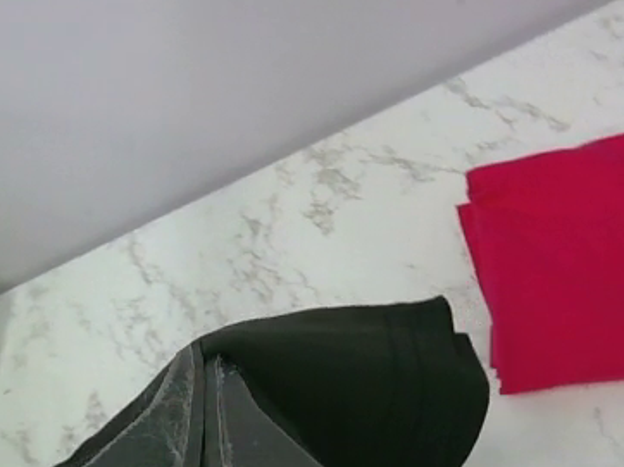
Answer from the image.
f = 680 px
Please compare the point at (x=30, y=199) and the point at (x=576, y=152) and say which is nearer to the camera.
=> the point at (x=576, y=152)
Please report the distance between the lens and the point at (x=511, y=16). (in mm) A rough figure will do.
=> 728 millimetres
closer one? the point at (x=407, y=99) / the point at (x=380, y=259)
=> the point at (x=380, y=259)
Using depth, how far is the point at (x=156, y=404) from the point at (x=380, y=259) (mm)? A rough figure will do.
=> 564 millimetres
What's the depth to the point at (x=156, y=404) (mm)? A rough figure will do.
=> 106 millimetres
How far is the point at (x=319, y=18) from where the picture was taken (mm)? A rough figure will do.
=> 687 millimetres
